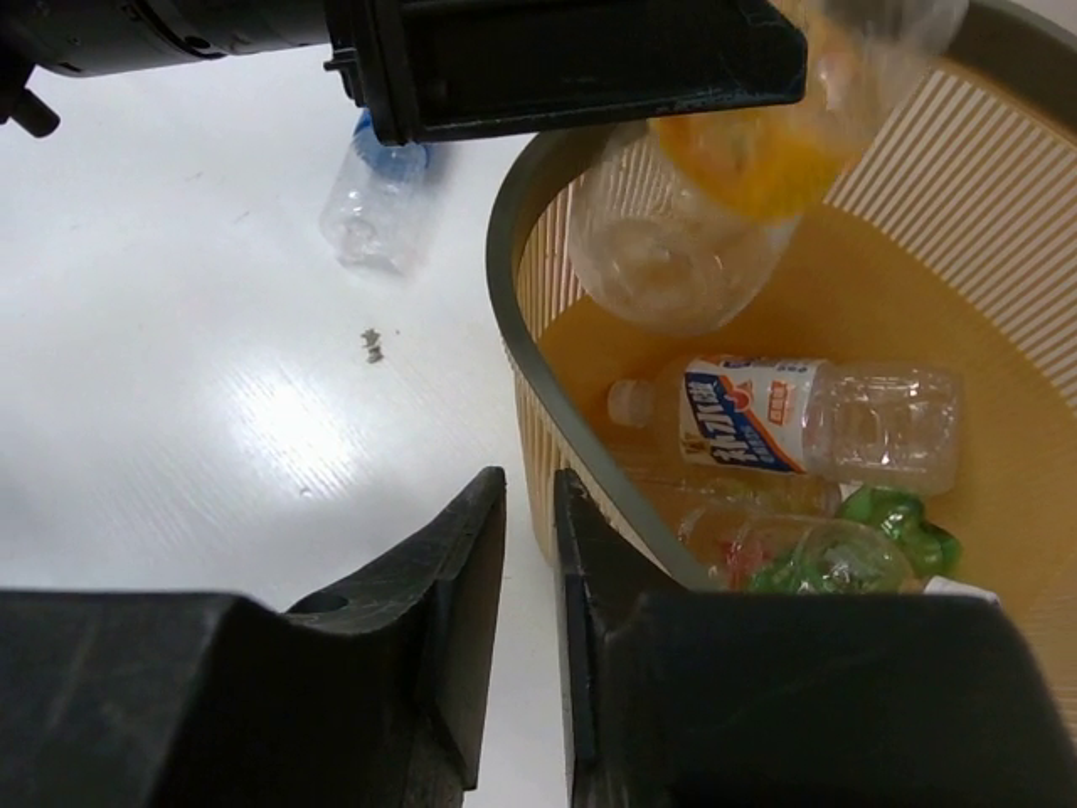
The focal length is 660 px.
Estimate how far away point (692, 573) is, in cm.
16.2
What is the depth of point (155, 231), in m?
0.542
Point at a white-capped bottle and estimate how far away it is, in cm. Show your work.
Pixel: (859, 421)
Edge pixels: (610, 390), (958, 434)
Size in pixels = sqrt((958 - 610)**2 + (434 - 390)**2) = 351 px
True size ~ 19.3 cm
Distance = focal length * true size / size in pixels = 660 * 19.3 / 351 = 36.3 cm
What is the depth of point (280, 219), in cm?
55.6
